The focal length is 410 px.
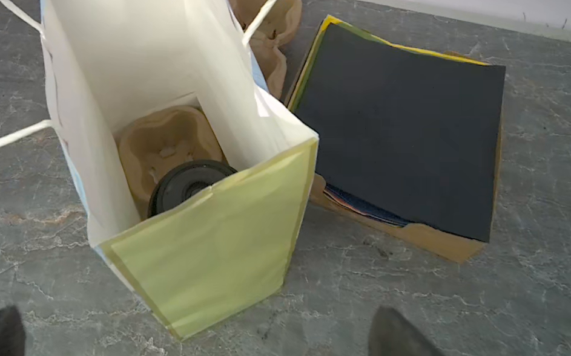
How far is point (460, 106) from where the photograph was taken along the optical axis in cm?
48.7

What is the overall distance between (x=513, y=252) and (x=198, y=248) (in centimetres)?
36.7

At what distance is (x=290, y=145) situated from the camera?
21.4 centimetres

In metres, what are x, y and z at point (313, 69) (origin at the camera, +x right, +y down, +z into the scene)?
(0.032, -0.124, 0.494)

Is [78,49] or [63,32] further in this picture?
[78,49]

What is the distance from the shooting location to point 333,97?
1.578ft

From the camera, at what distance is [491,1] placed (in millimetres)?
639

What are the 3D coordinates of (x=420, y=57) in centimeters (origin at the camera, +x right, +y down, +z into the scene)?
(15.4, -13.7, 51.2)

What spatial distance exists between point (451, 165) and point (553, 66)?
0.254 meters

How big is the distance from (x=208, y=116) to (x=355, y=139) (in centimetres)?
15.9

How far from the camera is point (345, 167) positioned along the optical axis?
44.5cm

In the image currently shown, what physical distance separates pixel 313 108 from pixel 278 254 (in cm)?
20.5

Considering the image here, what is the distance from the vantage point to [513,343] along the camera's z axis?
17.58 inches

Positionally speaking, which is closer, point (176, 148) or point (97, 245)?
point (97, 245)

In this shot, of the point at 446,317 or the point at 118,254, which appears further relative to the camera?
the point at 446,317

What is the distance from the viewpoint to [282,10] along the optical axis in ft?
1.819

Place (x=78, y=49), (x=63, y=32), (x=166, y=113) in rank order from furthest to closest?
(x=166, y=113) → (x=78, y=49) → (x=63, y=32)

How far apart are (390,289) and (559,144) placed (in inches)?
10.48

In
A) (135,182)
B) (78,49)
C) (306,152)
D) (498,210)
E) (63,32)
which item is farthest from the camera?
(498,210)

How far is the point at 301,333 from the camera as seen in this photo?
425 millimetres

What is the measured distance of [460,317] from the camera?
1.474ft

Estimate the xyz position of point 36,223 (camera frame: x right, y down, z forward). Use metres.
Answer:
(-0.283, 0.051, 0.432)

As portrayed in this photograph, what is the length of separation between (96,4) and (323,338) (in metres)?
0.346
